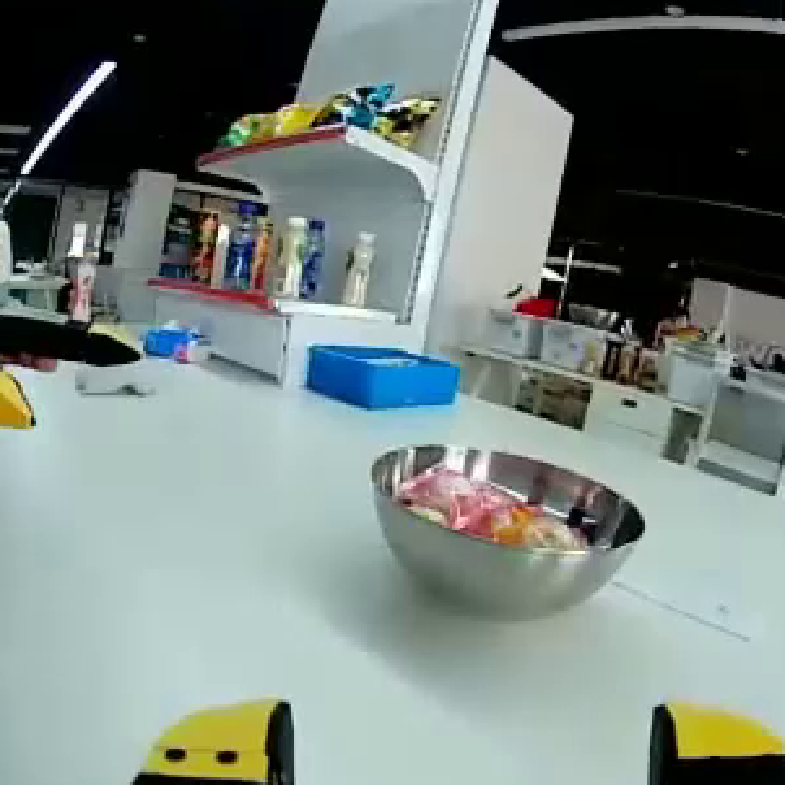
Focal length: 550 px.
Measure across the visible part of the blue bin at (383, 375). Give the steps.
Actual size ≈ 31.8 cm
Edges: (305, 378), (458, 378)
Size in the image = 458 - 305 = 153 px
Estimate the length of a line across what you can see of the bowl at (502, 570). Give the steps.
Actual size ≈ 16.5 cm
Edges: (376, 509), (626, 559)
Size in the image = √((626 - 376)² + (559 - 509)²) = 255 px
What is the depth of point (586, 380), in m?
2.54
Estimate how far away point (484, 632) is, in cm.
37.1
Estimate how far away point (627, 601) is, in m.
0.45
